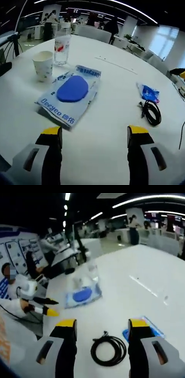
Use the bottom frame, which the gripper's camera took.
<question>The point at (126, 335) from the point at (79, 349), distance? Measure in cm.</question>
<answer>It comes to 17.4 cm.</answer>
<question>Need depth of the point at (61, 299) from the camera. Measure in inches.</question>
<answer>18.7 in, roughly.</answer>
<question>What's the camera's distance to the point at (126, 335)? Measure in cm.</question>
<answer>It's about 21.9 cm away.</answer>
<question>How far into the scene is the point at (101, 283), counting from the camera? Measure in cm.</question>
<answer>Depth: 48.0 cm.</answer>
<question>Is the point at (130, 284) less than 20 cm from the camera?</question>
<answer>no</answer>
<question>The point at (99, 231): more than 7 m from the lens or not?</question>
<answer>no</answer>
